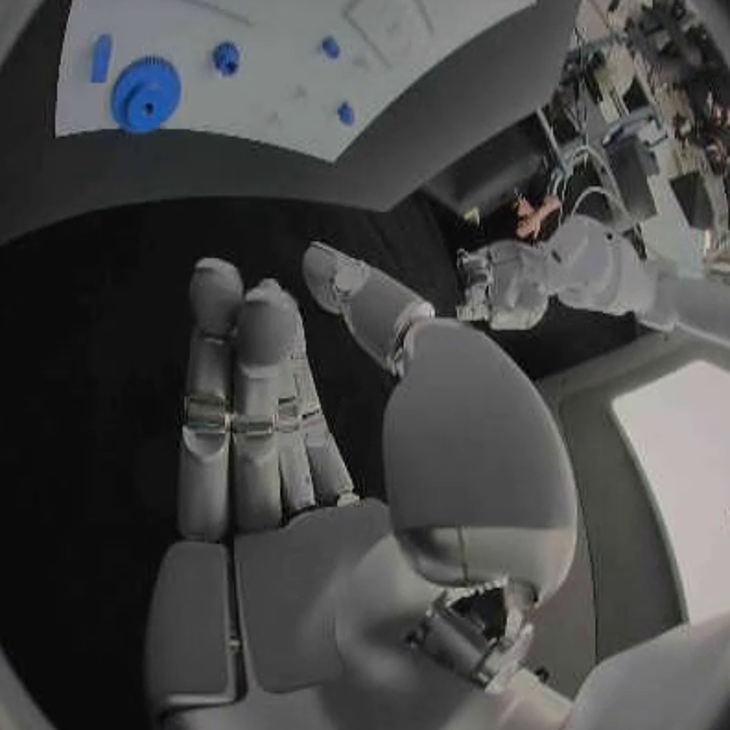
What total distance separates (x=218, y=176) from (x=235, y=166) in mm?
24

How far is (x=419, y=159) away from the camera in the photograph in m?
0.525

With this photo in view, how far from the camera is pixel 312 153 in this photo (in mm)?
325

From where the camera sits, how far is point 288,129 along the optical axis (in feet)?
0.827

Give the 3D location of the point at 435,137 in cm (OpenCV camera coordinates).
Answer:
(15.9, -40.2, 45.3)

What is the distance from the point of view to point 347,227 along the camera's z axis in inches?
43.28

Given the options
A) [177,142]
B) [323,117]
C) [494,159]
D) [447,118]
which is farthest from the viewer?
[494,159]

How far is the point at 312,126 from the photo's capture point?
269 millimetres

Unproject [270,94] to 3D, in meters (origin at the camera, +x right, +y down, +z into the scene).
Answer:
(-0.097, -0.225, 0.189)

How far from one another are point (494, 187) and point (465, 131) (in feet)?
3.681

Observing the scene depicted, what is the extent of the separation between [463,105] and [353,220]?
84.0 cm

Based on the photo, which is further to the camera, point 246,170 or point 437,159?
point 437,159

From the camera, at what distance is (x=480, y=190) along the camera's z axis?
4.348 ft

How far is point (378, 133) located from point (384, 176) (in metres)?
0.177

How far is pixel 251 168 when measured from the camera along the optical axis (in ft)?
0.929

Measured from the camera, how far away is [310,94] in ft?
0.713

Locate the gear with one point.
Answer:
(144, 98)

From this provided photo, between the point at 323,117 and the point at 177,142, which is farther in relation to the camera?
the point at 323,117
